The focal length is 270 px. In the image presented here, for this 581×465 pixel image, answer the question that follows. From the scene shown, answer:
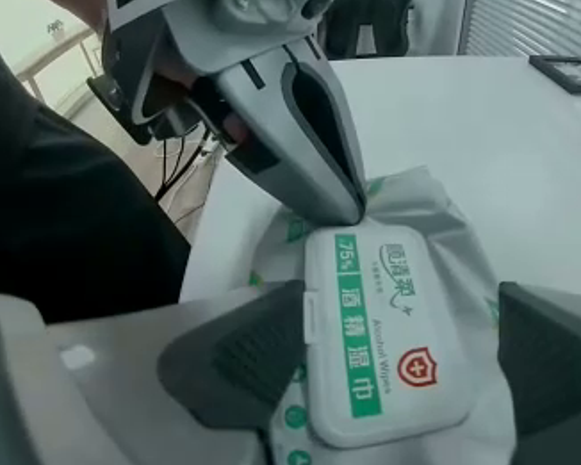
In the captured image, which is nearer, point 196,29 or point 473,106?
point 196,29

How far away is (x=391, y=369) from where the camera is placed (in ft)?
0.361

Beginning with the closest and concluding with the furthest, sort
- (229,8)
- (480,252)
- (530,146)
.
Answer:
1. (229,8)
2. (480,252)
3. (530,146)

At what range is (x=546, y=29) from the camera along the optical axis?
1.032 feet

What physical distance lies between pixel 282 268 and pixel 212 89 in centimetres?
9.6

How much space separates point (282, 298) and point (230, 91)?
92 millimetres

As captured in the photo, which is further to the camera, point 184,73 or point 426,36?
point 426,36

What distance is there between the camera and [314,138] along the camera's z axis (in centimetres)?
13.8

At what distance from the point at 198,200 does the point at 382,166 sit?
1449 millimetres

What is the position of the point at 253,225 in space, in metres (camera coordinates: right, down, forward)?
(-0.028, -0.005, 0.220)

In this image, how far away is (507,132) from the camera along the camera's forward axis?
0.205 meters

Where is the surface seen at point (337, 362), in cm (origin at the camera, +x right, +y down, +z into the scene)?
(1.7, 5.5, 11.6)

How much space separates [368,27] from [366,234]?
1350 millimetres

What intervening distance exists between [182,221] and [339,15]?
1292mm

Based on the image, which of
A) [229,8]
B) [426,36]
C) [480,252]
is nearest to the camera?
[229,8]

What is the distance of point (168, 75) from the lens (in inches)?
5.05

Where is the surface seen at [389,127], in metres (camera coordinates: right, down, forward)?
(0.097, -0.105, 0.249)

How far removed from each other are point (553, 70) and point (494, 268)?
1.247 ft

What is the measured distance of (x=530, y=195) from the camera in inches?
6.50

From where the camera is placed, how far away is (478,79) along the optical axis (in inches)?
10.54

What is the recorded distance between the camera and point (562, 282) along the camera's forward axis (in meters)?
0.127

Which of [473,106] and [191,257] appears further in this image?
[473,106]

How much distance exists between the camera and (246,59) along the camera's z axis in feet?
0.387
